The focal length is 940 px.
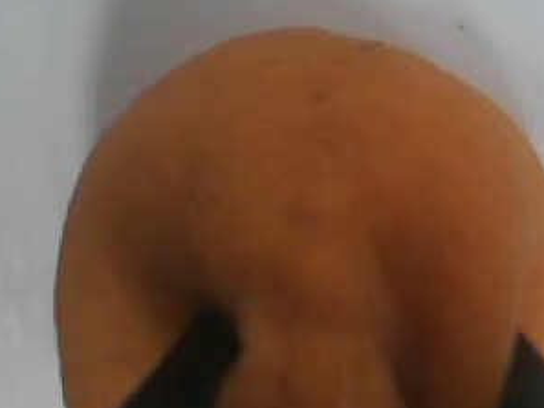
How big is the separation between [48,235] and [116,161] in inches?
1.82

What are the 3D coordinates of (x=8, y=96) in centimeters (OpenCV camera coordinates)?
(-4.6, -1.9, 16.9)

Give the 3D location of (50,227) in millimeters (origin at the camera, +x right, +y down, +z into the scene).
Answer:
(-39, 4, 174)

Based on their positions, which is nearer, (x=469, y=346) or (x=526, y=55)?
(x=469, y=346)

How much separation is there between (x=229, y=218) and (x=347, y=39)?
0.041 meters

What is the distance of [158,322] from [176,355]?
0.019 metres

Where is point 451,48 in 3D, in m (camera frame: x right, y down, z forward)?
(0.028, -0.024, 0.143)

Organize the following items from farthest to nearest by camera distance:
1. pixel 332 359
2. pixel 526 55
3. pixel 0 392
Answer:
pixel 0 392, pixel 526 55, pixel 332 359

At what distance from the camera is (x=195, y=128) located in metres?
0.126

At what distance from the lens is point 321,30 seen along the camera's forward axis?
147mm

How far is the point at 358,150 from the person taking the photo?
4.57 inches

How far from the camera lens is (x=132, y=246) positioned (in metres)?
0.128

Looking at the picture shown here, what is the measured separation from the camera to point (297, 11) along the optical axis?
5.83 inches

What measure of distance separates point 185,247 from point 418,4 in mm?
55

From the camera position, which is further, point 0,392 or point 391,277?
point 0,392

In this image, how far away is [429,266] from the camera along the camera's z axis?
108 mm

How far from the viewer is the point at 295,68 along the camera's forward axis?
13.1 cm

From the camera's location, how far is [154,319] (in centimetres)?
12.6

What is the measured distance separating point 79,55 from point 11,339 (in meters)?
0.057

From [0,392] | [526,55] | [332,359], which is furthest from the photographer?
[0,392]

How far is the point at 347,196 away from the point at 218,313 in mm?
20

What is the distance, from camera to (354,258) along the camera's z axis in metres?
0.107
